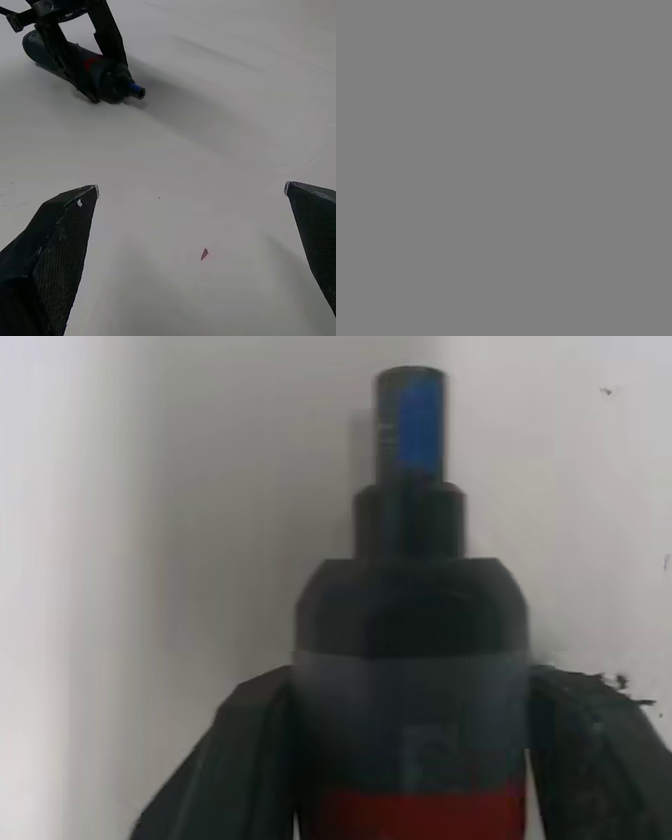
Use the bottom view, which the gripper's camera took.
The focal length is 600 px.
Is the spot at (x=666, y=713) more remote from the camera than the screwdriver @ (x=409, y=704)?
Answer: yes
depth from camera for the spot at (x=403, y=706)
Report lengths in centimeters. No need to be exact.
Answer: 8 centimeters
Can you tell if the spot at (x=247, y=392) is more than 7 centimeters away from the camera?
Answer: yes
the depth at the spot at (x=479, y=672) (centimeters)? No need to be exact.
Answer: 8 centimeters
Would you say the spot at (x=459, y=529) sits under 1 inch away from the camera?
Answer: no
